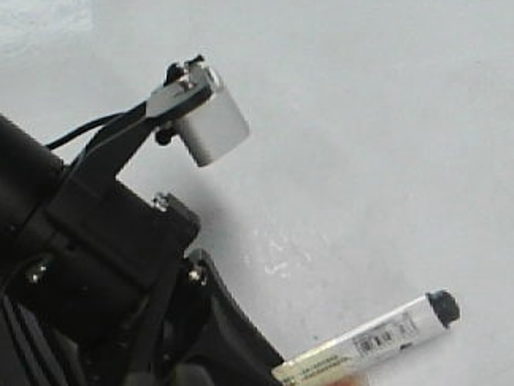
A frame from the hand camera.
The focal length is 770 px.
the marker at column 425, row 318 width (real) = 1.6 cm.
